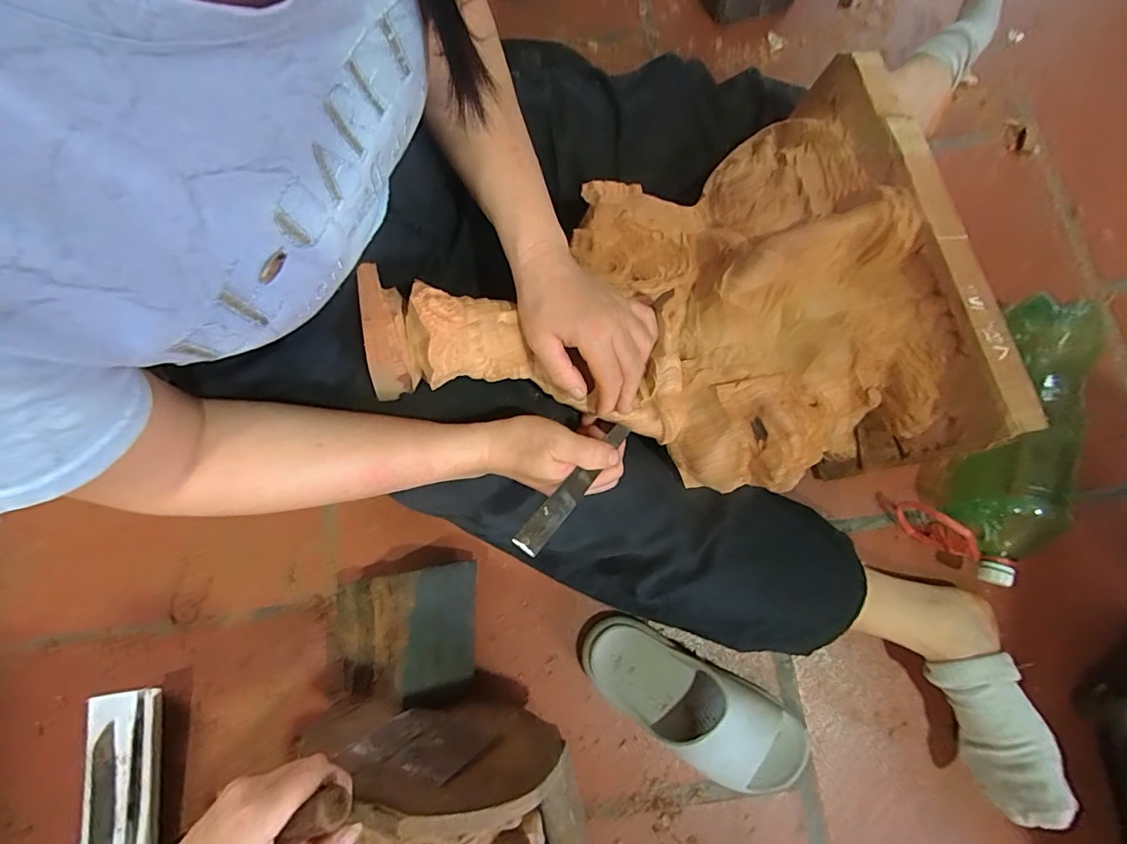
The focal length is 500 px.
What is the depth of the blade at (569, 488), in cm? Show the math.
Opposite edges: (624, 426), (521, 551)
True span ≈ 12.8 cm
Apparent span = sqrt((624 - 521)^2 + (551 - 426)^2) = 162 px
Depth = focal length * true span / apparent span = 500 * 12.8 / 162 = 39.5 cm
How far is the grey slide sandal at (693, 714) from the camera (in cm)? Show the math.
Opposite edges: (579, 637), (800, 775)
True span ≈ 27.9 cm
Apparent span = sqrt((800 - 579)^2 + (775 - 637)^2) = 261 px
Depth = focal length * true span / apparent span = 500 * 27.9 / 261 = 53.4 cm
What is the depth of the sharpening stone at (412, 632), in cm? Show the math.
Opposite edges: (329, 632), (475, 632)
True span ≈ 15.9 cm
Apparent span = 475 - 329 = 146 px
Depth = focal length * true span / apparent span = 500 * 15.9 / 146 = 54.5 cm
